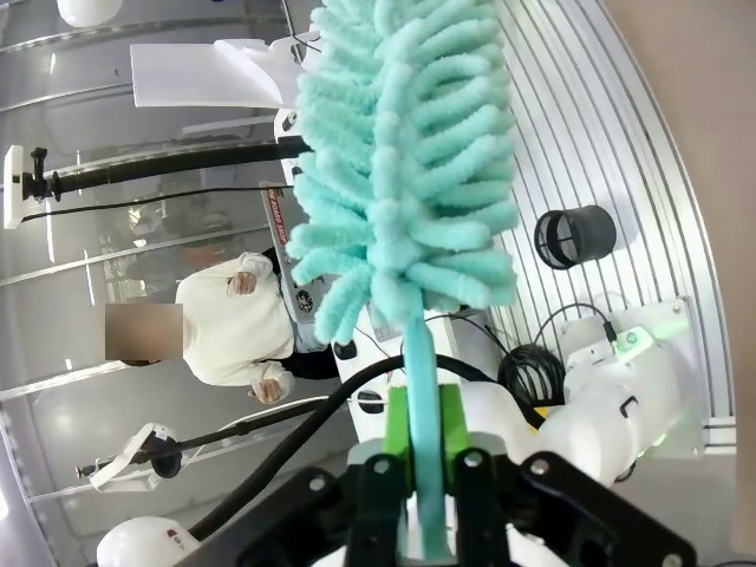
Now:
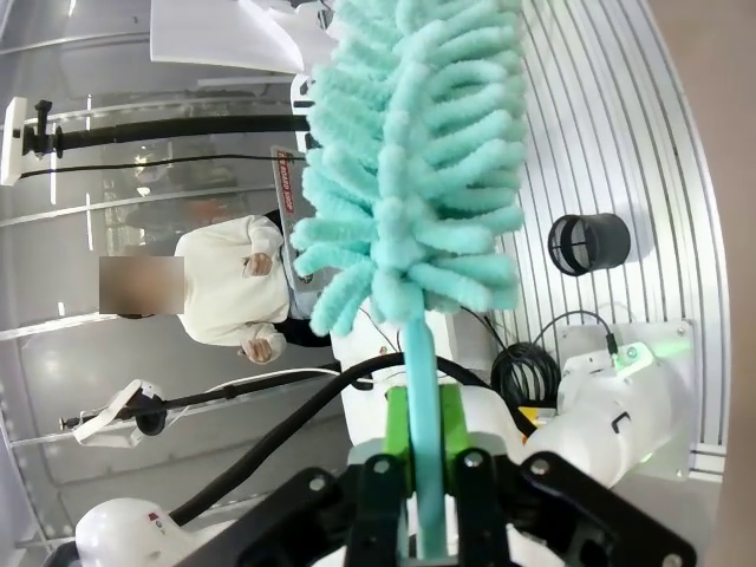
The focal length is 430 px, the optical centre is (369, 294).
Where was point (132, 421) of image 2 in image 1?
[148, 466]
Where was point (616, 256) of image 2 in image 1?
[603, 246]
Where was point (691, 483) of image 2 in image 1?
[708, 459]
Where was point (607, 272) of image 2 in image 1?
[597, 262]
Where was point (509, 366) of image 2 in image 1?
[514, 370]
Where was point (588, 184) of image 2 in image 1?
[568, 180]
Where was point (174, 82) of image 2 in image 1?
[160, 131]
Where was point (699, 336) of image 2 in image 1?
[695, 310]
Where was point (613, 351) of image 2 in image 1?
[612, 338]
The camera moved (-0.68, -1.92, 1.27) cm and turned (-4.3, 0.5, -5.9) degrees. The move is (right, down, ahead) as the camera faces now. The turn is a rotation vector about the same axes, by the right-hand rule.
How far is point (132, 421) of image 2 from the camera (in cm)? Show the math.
Same point in image 1: (148, 466)
Lens distortion: too large to triangulate
Estimated depth ≈ 85.0 cm
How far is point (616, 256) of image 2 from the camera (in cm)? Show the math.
Same point in image 1: (603, 246)
Lens distortion: too large to triangulate
Estimated depth ≈ 44.2 cm
